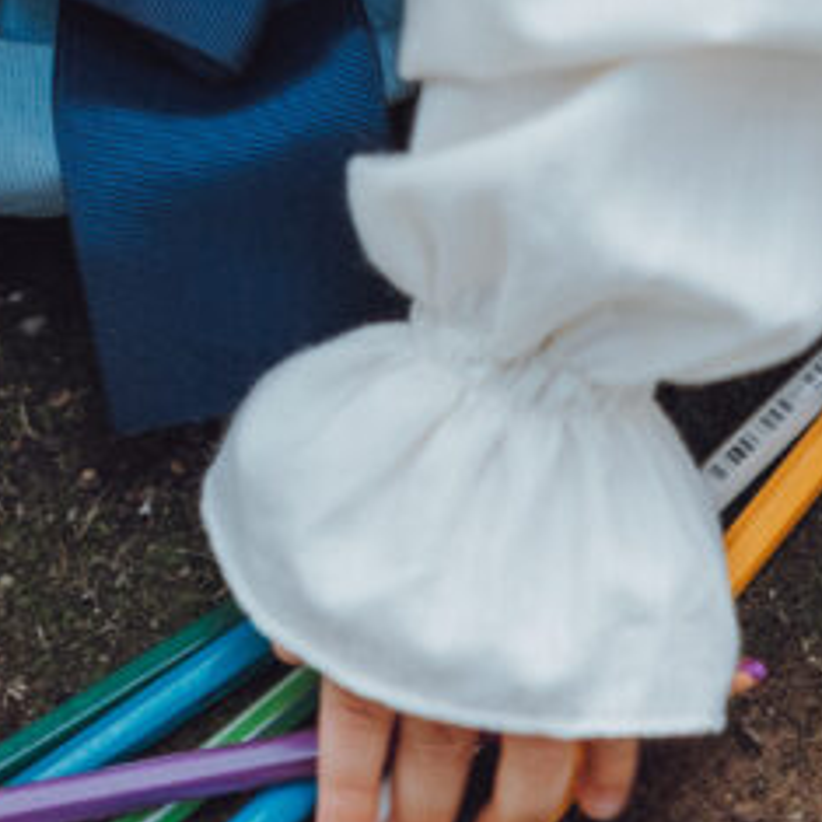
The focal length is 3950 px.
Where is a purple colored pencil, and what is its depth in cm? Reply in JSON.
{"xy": [61, 799], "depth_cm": 69.1}
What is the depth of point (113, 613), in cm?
73.8
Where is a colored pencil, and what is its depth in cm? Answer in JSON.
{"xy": [743, 564], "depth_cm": 71.8}
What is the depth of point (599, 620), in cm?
65.5
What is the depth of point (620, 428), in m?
0.668
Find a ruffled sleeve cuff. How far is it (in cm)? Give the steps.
Pixel: (477, 536)
Opposite edges: (225, 438), (736, 648)
Span in the image = sqrt((736 - 225)^2 + (648 - 438)^2) = 552 px
True span: about 9.2 cm
Depth = focal length * true span / span in the image = 3950 * 9.2 / 552 = 65.8 cm
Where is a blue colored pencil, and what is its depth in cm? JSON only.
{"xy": [71, 757], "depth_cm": 70.7}
